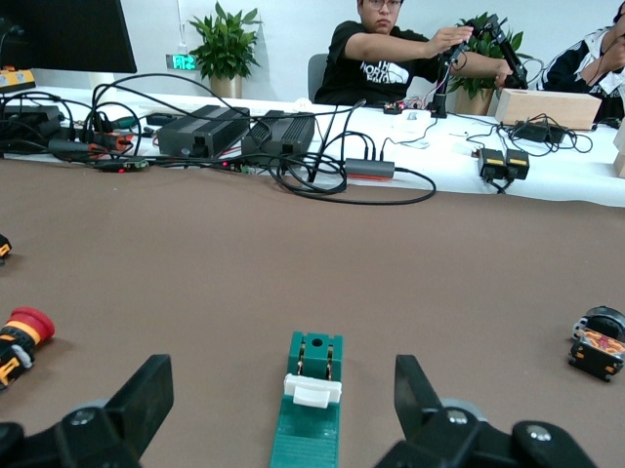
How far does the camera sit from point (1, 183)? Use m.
0.64
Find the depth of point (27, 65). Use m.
0.80
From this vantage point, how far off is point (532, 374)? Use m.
0.34
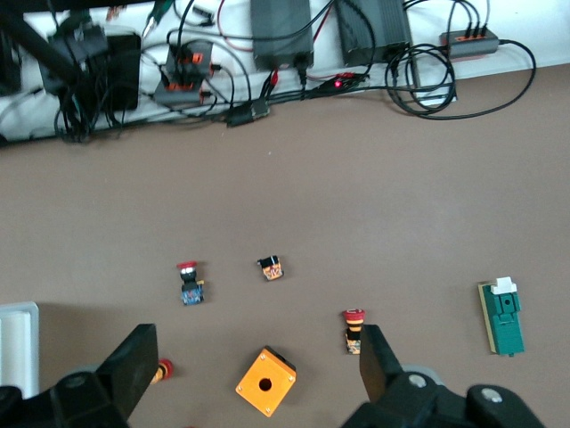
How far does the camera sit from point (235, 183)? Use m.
0.69
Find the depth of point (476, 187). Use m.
0.66
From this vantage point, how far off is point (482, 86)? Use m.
0.69
